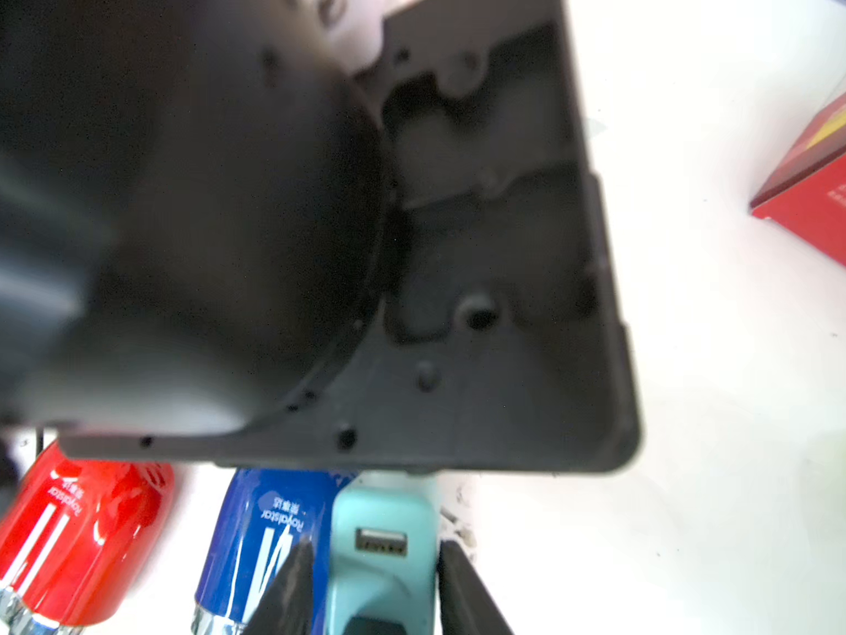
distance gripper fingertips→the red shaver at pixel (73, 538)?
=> The distance from the fingertips to the red shaver at pixel (73, 538) is 11.6 cm.
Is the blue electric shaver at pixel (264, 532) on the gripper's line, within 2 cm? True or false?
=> False.
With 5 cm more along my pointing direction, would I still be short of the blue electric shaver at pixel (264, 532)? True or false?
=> False.
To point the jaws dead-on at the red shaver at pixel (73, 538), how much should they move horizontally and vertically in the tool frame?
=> To line the gripper up with the red shaver at pixel (73, 538) in its own frame, it should move 10.9 cm left and 2.9 cm down.
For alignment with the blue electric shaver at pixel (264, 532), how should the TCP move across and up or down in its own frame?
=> The sideways and vertical offset from the gripper's axis to the blue electric shaver at pixel (264, 532) is 3.9 cm left and 2.3 cm down.
